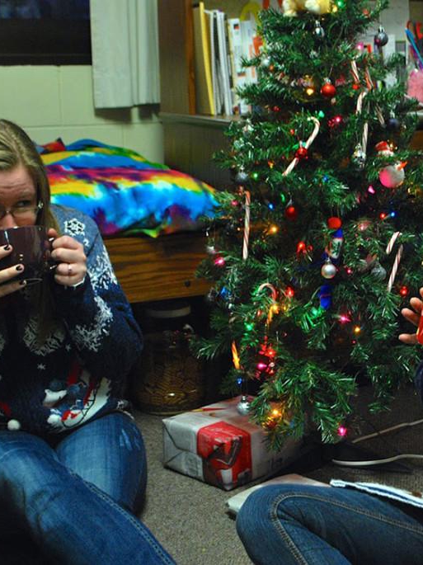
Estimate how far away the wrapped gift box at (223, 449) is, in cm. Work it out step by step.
Opposite edges: (177, 472), (293, 438)
Actual span ≈ 28.2 cm
Span in the image = √((293 - 177)² + (472 - 438)²) = 121 px
Focal length ≈ 860 px
Distance = focal length × actual span / span in the image = 860 × 28.2 / 121 = 200.4 cm
